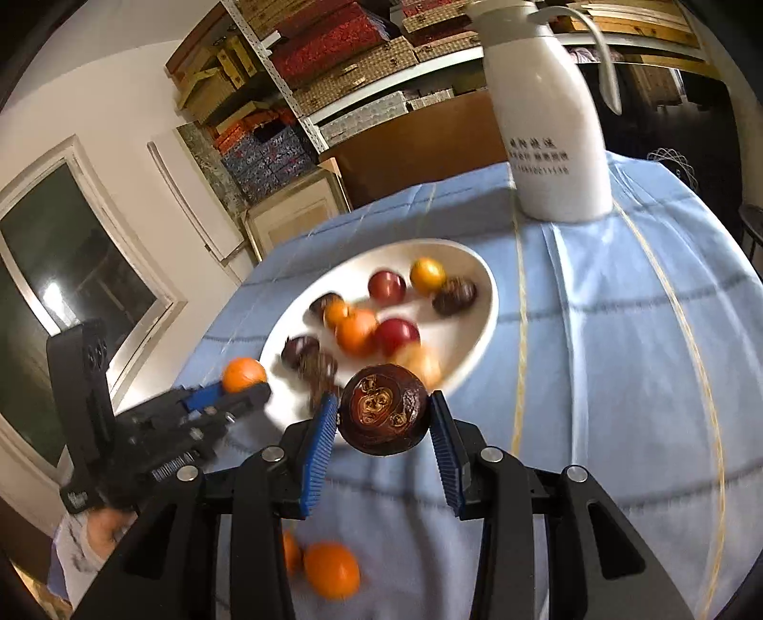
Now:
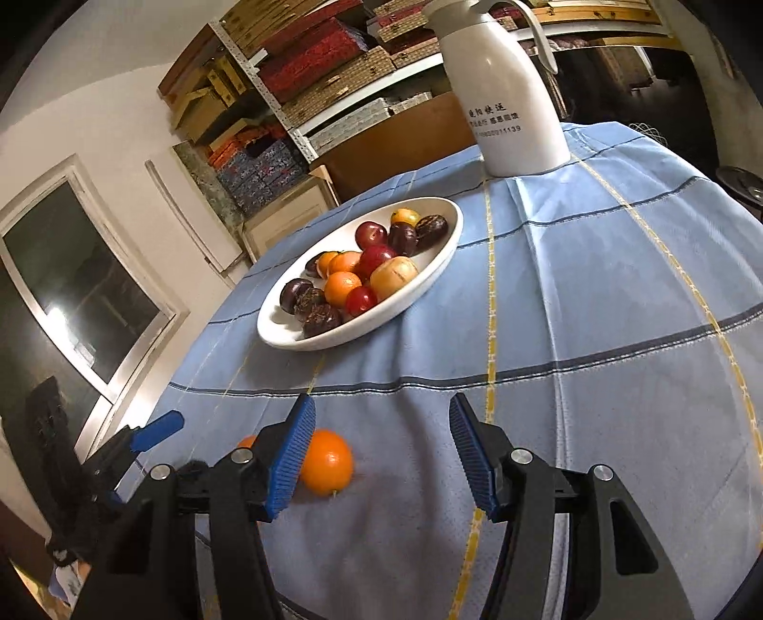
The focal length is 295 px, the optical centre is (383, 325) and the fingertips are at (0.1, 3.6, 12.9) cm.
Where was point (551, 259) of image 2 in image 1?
[587, 363]
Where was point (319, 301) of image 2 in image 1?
[326, 369]
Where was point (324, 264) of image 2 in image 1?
[332, 318]
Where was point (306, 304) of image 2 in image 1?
[311, 372]
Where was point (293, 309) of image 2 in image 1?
[296, 370]
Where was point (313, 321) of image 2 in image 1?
[318, 396]
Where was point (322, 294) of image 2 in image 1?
[329, 360]
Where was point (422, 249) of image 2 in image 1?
[446, 316]
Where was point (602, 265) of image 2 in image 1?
[638, 384]
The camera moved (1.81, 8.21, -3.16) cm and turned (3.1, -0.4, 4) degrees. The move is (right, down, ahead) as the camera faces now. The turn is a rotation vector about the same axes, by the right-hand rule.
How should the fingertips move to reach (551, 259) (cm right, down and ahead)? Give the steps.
Match in image 1: (587, 363)
Lens distortion: too large to triangulate
Estimated depth ≈ 20.6 cm
Right of the camera ≈ 13.6 cm
Down from the camera ≈ -5.3 cm
From the fingertips = (right, down, depth) − fingertips = (13.6, -5.3, 20.6) − (0.1, 3.6, 12.9) = (13.5, -8.9, 7.7) cm
Between the fingers? no
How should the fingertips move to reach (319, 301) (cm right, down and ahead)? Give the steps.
Match in image 1: (326, 369)
Lens distortion: small
With the camera's turn undone = (326, 369) rotated by (-3.1, 0.4, -4) degrees = (331, 389)
Shift in y = 389 − 301 = 88 px
Pixels from centre = 389 − 325 = 64 px
Depth = (focal length × move down − pixels from centre × move ahead) ÷ shift = (295 × 8.21 − 64 × (-3.16)) ÷ 88 = (2421.95 − (-202.24)) ÷ 88 = 2624.19 ÷ 88 = 29.8 cm
Right of the camera ≈ -6.6 cm
Down from the camera ≈ -2.5 cm
From the fingertips = (right, down, depth) − fingertips = (-6.6, -2.5, 29.8) − (0.1, 3.6, 12.9) = (-6.7, -6.1, 16.9) cm
Between the fingers? no
